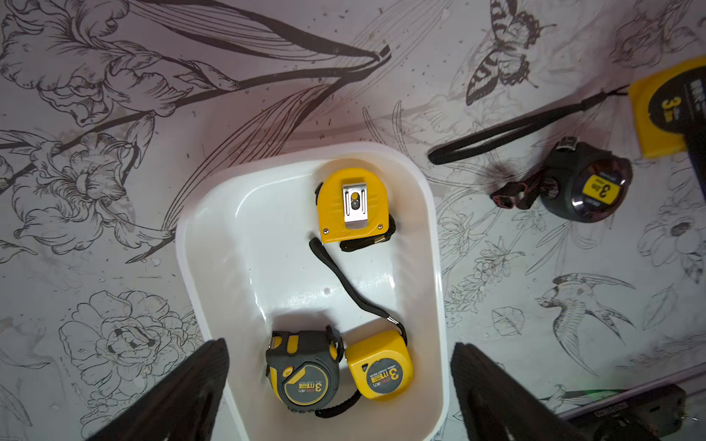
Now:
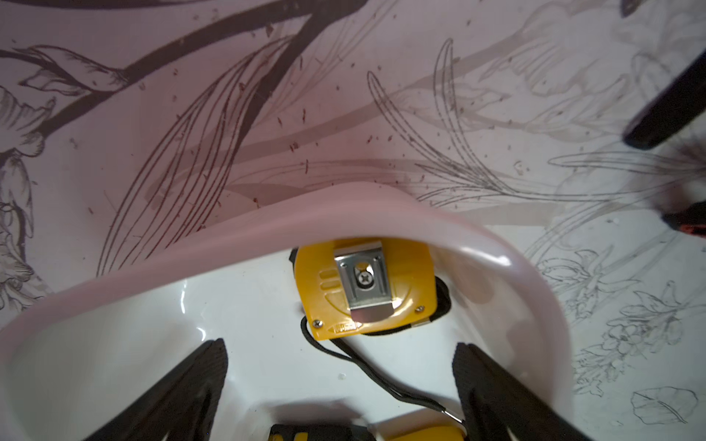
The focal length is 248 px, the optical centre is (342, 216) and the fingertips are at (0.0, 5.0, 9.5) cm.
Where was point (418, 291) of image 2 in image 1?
[380, 215]
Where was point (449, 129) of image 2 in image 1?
[398, 141]
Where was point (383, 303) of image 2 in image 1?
[363, 219]
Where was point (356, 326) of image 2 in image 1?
[347, 232]
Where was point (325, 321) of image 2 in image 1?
[330, 229]
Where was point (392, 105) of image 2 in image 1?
[372, 124]
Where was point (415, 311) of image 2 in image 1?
[378, 227]
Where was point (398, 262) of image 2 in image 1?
[372, 196]
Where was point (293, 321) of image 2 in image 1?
[302, 245]
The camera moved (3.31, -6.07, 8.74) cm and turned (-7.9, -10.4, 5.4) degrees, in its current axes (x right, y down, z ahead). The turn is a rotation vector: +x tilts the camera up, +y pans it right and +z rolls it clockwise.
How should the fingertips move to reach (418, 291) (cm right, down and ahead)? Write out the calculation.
Same point in image 1: (380, 215)
Lens distortion: small
With the camera's turn undone = (380, 215) rotated by (7.9, 10.4, -5.4) degrees = (427, 174)
Disparity in y = 174 − 291 = -117 px
Pixels from centre = 174 − 216 = -42 px
Depth = (focal length × move down − pixels from centre × move ahead) ÷ disparity = (248 × (-6.07) − (-42) × 8.74) ÷ (-117) = (-1505.36 − (-367.08)) ÷ (-117) = -1138.28 ÷ (-117) = 9.7 cm
Right of the camera = (x − centre x) × depth ÷ focal length = (418 − 342) × 9.7 ÷ 248 = 3.0 cm
Down from the camera = (y − centre y) × depth ÷ focal length = (291 − 216) × 9.7 ÷ 248 = 2.9 cm
Offset = (right, down, depth) − fingertips = (3.0, 2.9, 9.7) − (0.0, 5.0, 9.5) = (3.0, -2.1, 0.2) cm
If I closed now, would that point be between the fingertips? no
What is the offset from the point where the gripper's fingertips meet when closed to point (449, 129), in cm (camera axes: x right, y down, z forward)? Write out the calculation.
Same point in image 1: (398, 141)
Lens distortion: small, but non-square pixels can throw off triangulation
Depth ≈ 10.2 cm
Right of the camera ≈ 4.4 cm
Down from the camera ≈ -3.4 cm
Offset = (right, down, depth) − fingertips = (4.4, -3.4, 10.2) − (0.0, 5.0, 9.5) = (4.4, -8.4, 0.7) cm
If I closed now, would that point be between the fingertips? no
